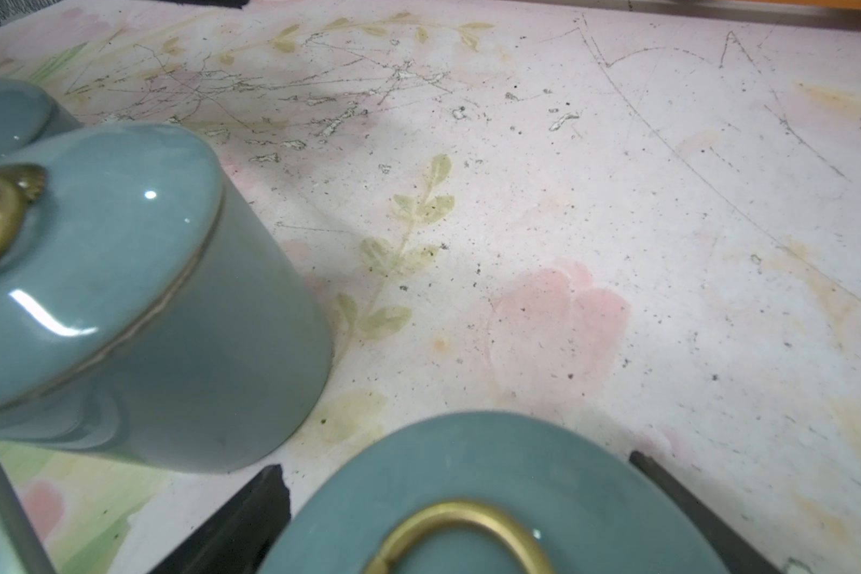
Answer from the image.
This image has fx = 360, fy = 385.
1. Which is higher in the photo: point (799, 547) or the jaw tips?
The jaw tips.
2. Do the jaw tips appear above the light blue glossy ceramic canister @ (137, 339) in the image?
No.
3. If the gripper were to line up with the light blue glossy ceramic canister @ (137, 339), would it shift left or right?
Left.
